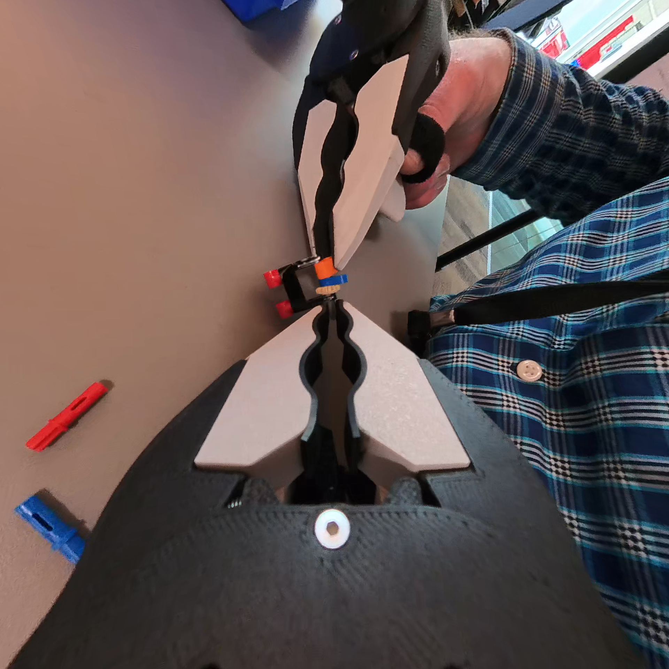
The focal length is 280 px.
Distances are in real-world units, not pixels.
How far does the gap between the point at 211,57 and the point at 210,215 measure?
0.369 ft

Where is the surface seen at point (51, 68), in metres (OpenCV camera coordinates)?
(-0.119, -0.111, 0.118)

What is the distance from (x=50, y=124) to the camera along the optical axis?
112 mm

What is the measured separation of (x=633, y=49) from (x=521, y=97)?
340 millimetres

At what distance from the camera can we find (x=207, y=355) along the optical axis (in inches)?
4.97

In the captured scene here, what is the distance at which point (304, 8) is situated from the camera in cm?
25.4

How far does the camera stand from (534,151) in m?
0.236

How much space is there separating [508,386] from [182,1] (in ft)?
0.956

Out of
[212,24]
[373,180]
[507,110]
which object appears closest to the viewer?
[373,180]

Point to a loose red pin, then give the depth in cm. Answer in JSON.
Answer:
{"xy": [67, 416], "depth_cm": 9.0}

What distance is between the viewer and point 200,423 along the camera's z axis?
7.3 cm

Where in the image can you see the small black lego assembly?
(302,286)

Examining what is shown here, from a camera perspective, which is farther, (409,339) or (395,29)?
(409,339)

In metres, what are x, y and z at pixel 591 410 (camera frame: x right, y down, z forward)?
(0.107, 0.032, 0.117)

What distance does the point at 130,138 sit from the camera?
0.130 metres

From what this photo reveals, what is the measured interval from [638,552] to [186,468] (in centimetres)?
15.0

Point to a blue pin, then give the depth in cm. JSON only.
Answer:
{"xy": [50, 525], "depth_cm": 8.2}

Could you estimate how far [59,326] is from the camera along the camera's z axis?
0.323ft

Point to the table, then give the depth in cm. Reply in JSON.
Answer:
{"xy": [145, 181], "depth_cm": 12.9}

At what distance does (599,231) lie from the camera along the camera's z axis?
185mm

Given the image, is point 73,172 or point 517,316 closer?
point 73,172
